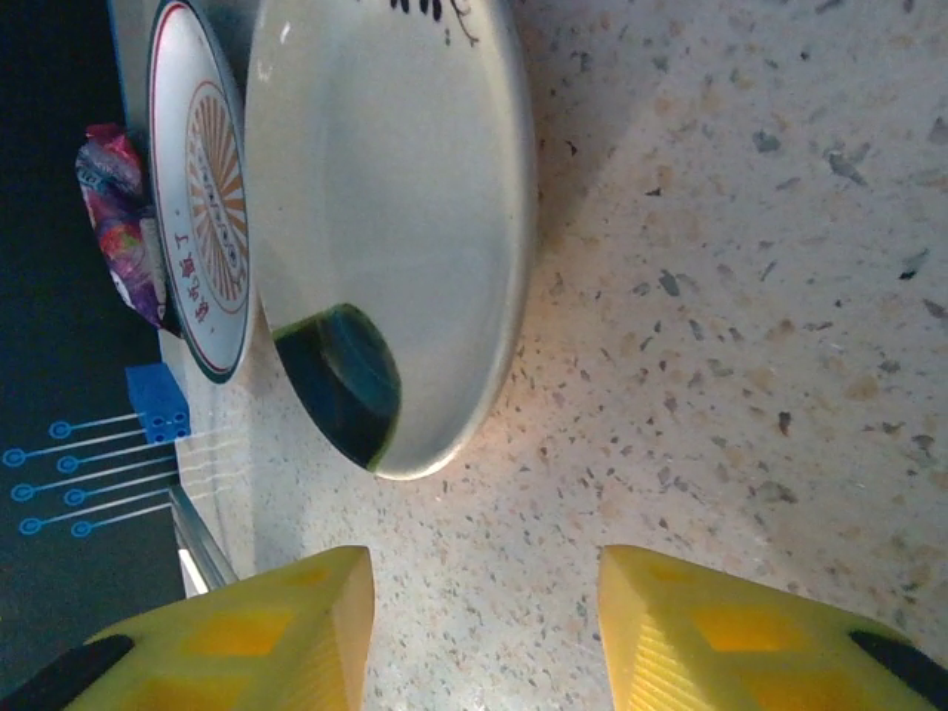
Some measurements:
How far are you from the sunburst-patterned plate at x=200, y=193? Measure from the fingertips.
0.295 metres
